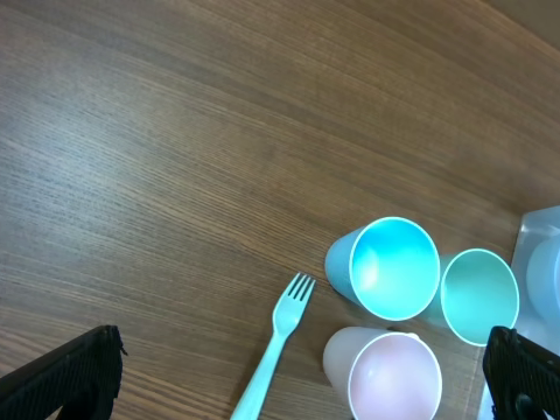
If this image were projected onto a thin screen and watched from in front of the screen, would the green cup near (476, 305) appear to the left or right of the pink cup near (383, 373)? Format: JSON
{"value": "right"}
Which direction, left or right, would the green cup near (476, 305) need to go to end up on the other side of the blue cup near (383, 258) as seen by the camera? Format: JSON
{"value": "left"}
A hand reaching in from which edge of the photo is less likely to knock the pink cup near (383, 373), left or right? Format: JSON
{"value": "left"}
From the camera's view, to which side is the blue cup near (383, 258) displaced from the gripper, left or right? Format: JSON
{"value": "right"}
